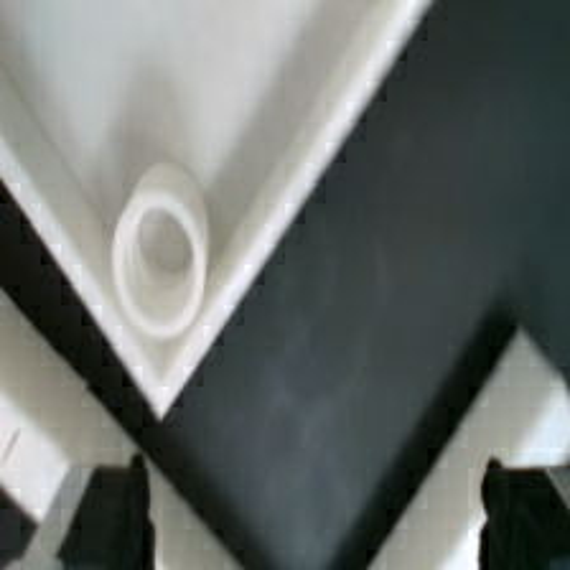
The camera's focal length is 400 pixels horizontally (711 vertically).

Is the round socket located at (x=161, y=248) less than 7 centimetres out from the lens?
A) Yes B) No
B
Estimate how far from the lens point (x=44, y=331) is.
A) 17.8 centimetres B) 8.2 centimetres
A
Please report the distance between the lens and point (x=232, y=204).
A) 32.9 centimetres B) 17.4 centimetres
B
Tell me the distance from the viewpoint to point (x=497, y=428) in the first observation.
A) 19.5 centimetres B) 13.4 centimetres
A
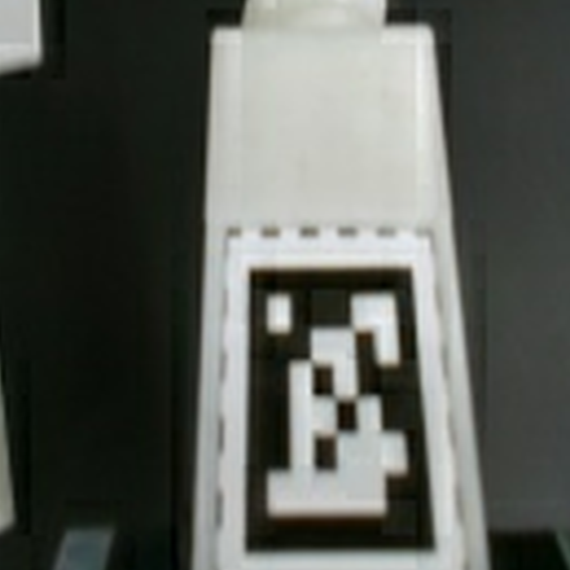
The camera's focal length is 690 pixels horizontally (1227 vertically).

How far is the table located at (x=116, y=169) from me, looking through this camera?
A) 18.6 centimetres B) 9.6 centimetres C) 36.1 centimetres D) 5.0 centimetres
A
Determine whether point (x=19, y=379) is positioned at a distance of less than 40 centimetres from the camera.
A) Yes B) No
A
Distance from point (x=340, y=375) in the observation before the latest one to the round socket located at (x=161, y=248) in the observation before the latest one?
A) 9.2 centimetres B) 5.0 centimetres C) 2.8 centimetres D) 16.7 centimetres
A
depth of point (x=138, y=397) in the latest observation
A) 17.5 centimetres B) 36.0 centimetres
A
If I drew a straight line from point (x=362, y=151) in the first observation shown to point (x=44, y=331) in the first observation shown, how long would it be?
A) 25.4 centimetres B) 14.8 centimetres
B
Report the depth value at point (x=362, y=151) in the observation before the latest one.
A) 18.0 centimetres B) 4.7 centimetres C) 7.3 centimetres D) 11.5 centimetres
A
